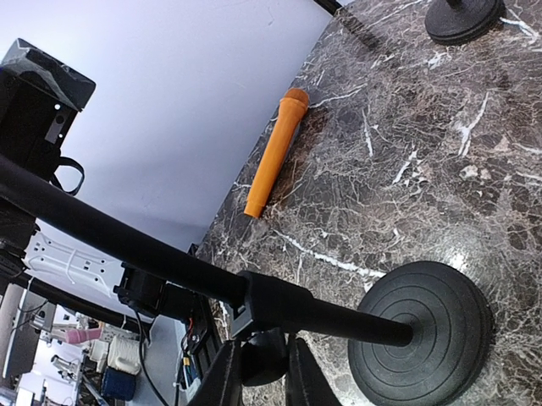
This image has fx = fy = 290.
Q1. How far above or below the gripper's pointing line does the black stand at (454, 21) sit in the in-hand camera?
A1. I'd say 172 mm up.

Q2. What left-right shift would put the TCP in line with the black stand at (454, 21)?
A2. About 212 mm to the right, I think.

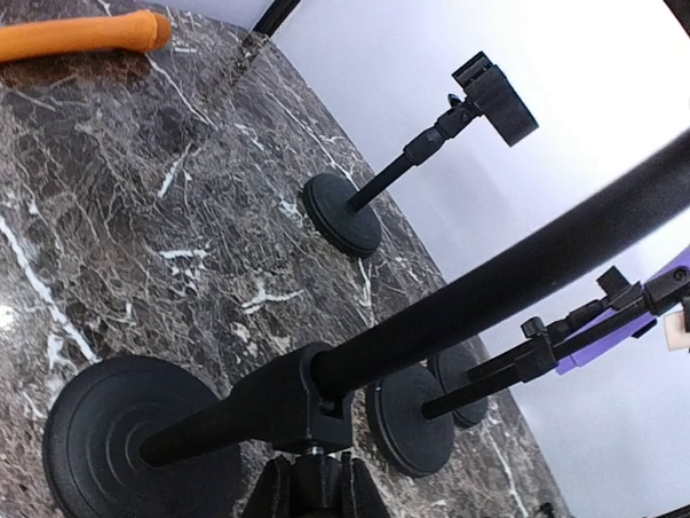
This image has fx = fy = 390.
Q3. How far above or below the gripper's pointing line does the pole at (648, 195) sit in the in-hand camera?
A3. I'd say 79 mm up.

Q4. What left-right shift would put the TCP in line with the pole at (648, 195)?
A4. About 51 mm to the right, I think.

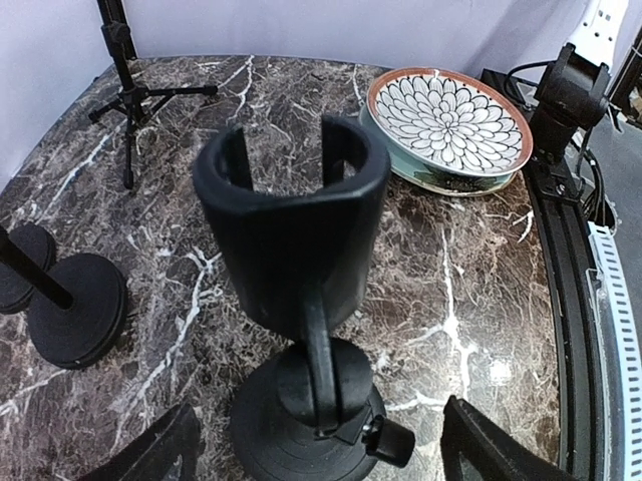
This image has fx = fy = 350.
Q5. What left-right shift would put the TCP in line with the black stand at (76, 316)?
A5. About 210 mm to the left, I think.

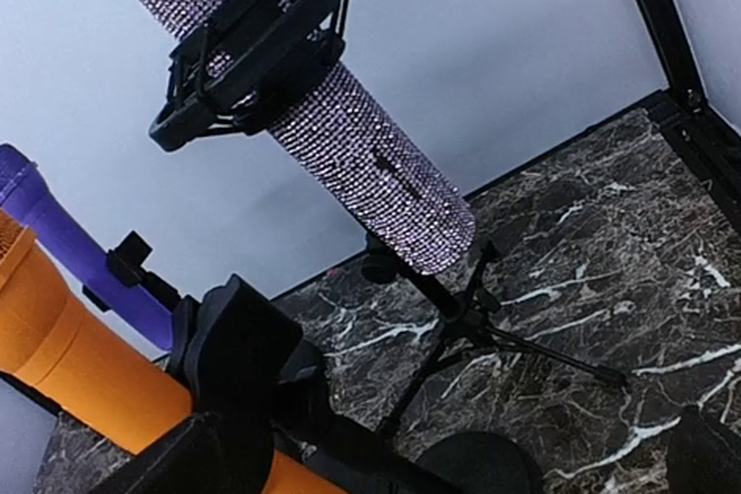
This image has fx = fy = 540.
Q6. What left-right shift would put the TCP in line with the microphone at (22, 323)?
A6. About 126 mm to the left, I think.

